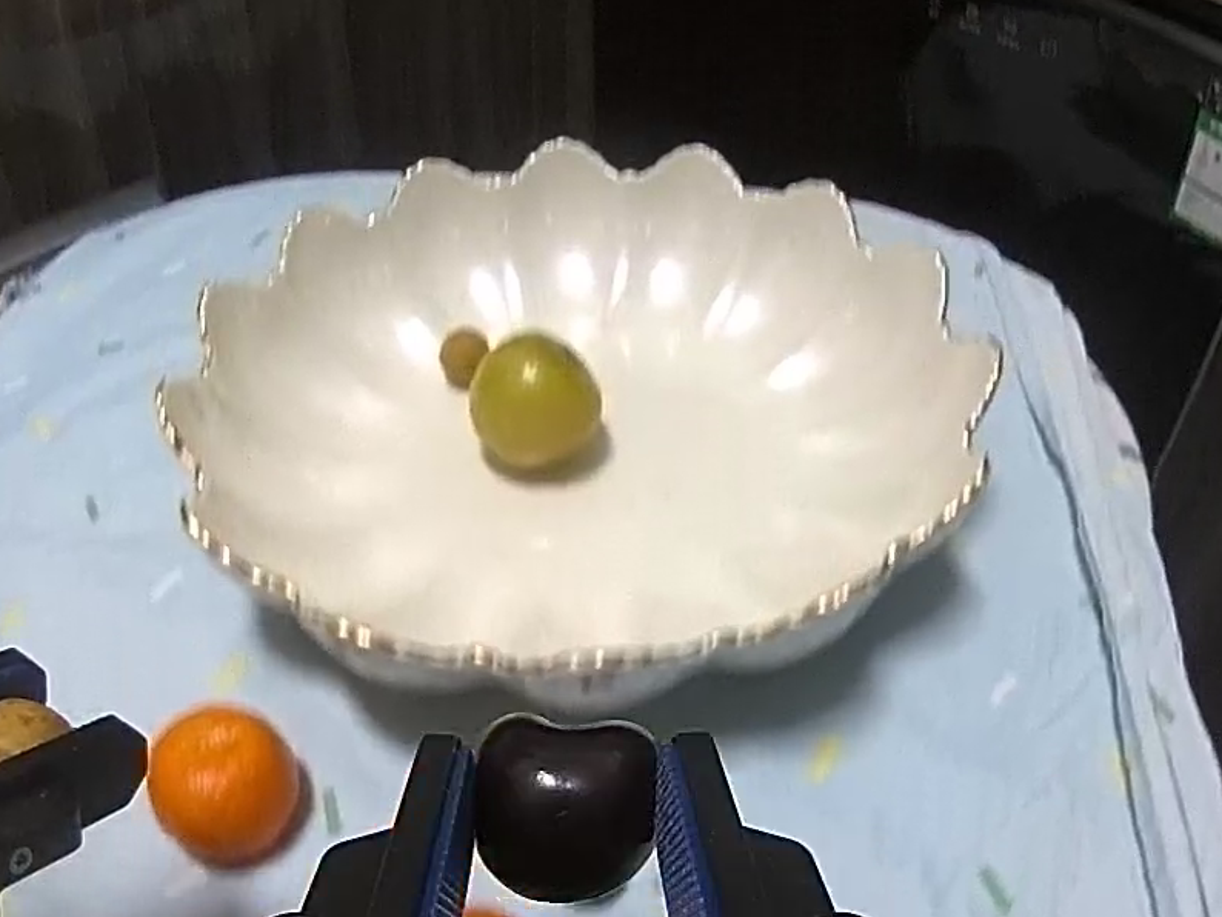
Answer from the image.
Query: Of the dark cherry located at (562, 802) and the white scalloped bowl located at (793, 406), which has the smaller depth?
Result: The dark cherry.
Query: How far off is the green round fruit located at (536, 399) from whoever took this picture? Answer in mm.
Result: 325 mm.
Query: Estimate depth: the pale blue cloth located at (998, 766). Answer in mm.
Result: 256 mm.
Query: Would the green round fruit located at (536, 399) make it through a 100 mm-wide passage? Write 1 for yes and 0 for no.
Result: 1
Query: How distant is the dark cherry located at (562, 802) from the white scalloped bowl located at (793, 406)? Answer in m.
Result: 0.272 m.
